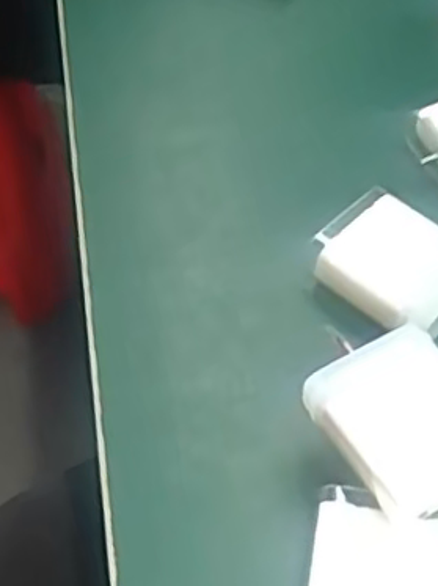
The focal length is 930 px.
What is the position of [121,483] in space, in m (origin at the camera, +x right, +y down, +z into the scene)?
(-0.030, 0.059, 0.288)

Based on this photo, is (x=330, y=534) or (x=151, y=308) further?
(x=151, y=308)

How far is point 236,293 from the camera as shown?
1.097 ft

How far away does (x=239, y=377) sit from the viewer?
31.1cm

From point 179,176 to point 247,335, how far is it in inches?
3.31

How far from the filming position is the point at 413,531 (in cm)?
25.9

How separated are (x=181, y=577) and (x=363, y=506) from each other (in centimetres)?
5.7

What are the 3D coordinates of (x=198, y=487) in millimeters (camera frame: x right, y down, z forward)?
(-6, 60, 287)

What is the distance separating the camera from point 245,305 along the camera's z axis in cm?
33.0

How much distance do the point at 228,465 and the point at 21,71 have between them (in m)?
0.705

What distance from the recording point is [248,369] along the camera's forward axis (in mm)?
313

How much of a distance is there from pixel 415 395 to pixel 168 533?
0.275 ft

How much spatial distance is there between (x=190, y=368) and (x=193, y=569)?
2.61 inches

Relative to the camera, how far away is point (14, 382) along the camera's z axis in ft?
3.849

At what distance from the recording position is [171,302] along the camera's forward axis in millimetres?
324

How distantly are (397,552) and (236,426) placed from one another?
6.8cm

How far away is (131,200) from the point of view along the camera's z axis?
0.356 metres

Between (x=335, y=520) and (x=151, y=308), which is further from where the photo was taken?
(x=151, y=308)

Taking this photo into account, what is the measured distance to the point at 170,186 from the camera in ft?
1.205

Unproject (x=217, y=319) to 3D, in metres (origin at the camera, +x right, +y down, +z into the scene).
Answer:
(-0.001, 0.009, 0.323)
